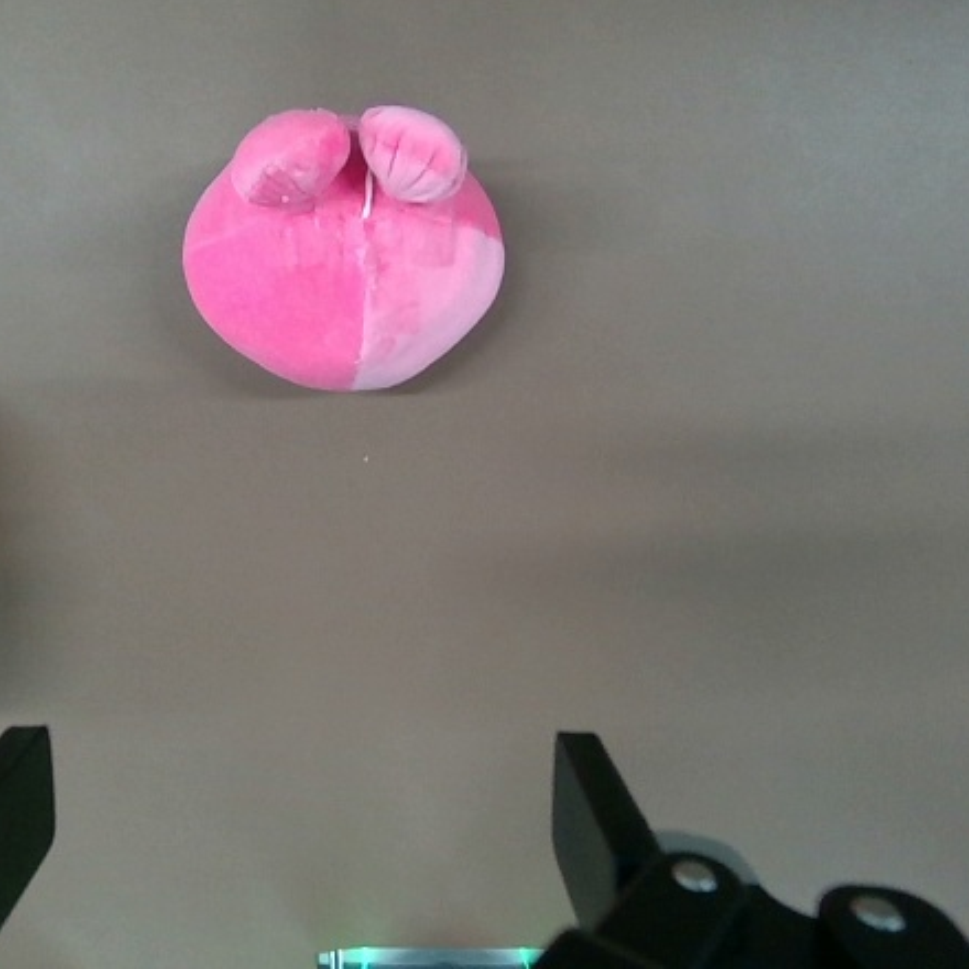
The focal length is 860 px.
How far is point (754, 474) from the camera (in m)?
0.599
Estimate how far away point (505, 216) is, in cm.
56.3
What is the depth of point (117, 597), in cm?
62.6
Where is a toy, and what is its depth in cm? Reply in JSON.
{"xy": [342, 252], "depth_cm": 44.4}
